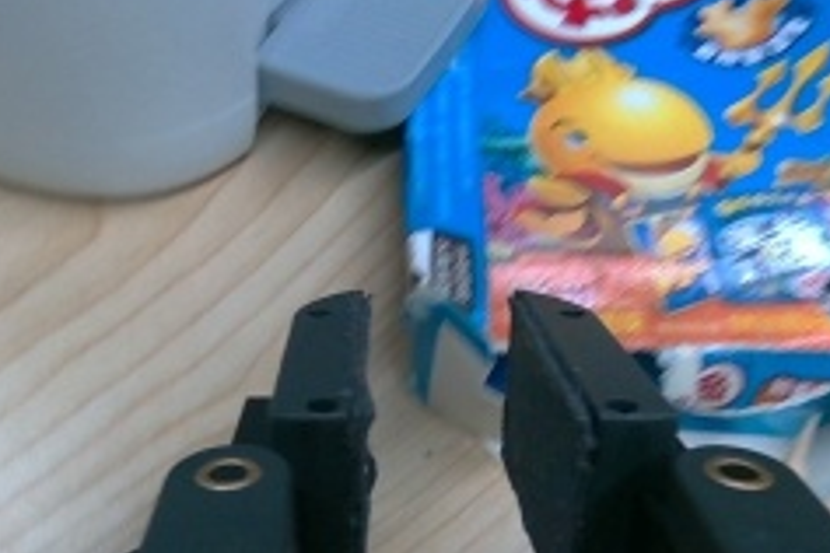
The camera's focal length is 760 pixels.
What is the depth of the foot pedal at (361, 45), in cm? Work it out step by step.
Physical span: about 4.7 cm
Edge pixels: (260, 45), (457, 45)
Apparent span = 457 - 260 = 197 px
Distance from the camera = focal length * physical span / apparent span = 760 * 4.7 / 197 = 18.1 cm
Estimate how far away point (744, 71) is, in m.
0.184
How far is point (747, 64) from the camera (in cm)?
18.5
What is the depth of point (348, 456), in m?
0.083
